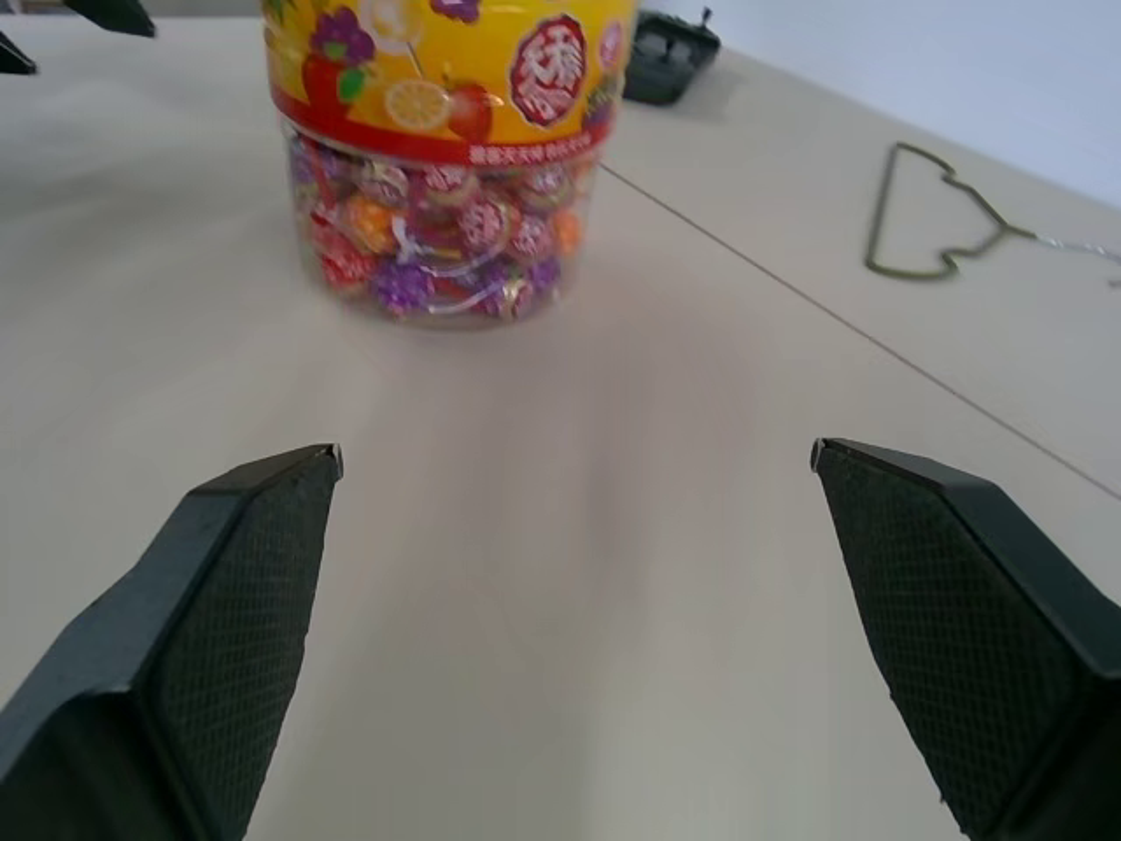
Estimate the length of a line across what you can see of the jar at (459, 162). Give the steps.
Physical size ≈ 11.2 cm
Edges: (289, 162), (596, 162)
Size in pixels = 596 - 289 = 307 px
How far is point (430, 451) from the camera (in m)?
0.22
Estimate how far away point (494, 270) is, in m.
0.26
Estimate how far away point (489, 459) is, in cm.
22.4
